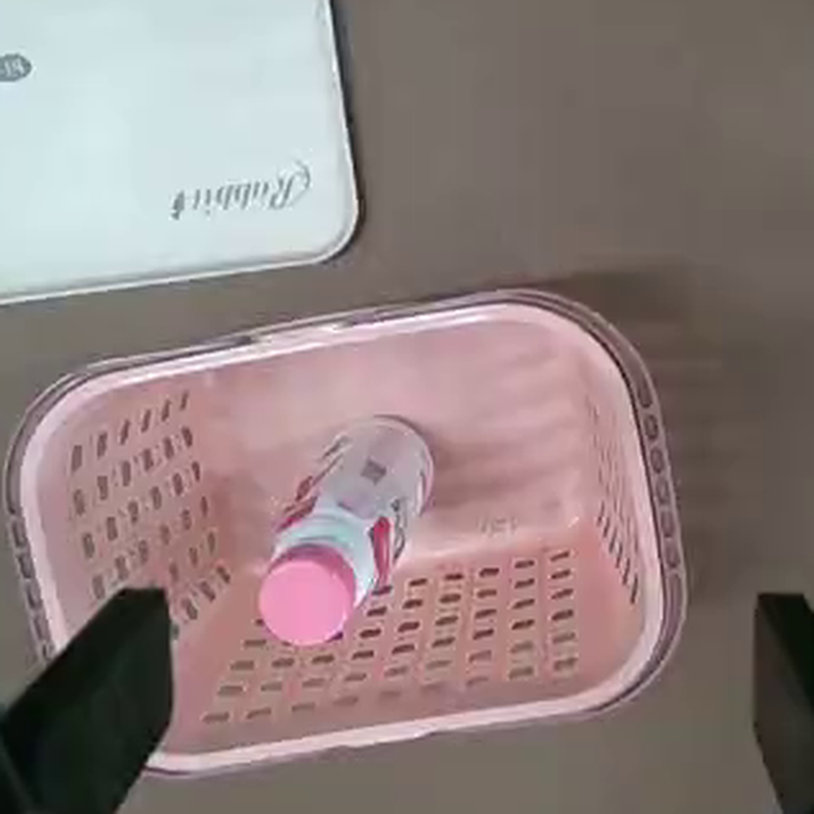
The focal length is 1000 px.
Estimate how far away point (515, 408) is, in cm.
61.0
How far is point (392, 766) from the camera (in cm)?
64.0
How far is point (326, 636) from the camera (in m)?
0.421
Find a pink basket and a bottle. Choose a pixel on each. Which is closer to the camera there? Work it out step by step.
Pink basket: at (531, 605), depth ≈ 54.5 cm
Bottle: at (349, 520), depth ≈ 45.2 cm
Comparison: 45.2 < 54.5
Closer to the camera: bottle
